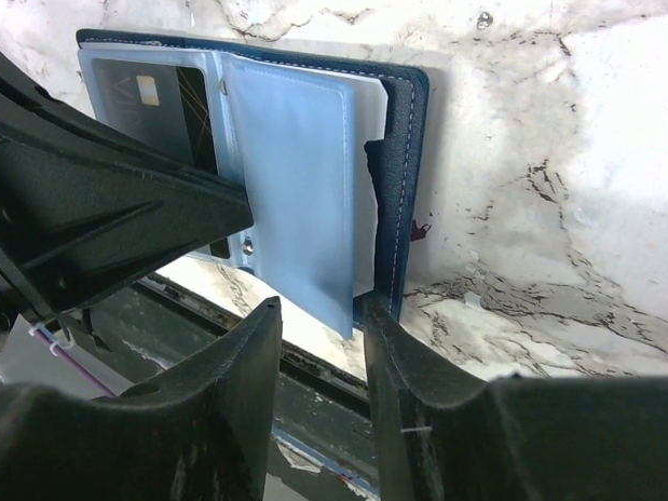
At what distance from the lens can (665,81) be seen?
96 millimetres

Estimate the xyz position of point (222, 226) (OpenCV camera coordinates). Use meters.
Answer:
(-0.044, -0.010, 0.168)

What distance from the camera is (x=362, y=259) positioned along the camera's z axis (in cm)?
15.0

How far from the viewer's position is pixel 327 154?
0.129 metres

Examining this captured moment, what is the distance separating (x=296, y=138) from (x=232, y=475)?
0.097 meters

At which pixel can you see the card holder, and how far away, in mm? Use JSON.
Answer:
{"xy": [405, 152], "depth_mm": 129}

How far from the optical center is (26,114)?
0.416 ft

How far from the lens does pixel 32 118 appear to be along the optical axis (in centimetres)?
12.8

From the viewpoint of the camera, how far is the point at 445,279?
0.510ft

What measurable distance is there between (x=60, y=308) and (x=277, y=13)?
0.416 feet

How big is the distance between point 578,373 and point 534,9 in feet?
0.381

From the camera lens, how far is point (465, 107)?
0.122 metres

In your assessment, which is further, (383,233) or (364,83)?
(383,233)

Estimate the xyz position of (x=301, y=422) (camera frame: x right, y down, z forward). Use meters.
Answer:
(-0.020, 0.108, 0.265)

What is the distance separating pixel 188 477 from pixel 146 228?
0.375 feet

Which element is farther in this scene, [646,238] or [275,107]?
[275,107]

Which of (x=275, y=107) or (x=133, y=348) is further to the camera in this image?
(x=133, y=348)

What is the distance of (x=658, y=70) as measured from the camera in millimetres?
96
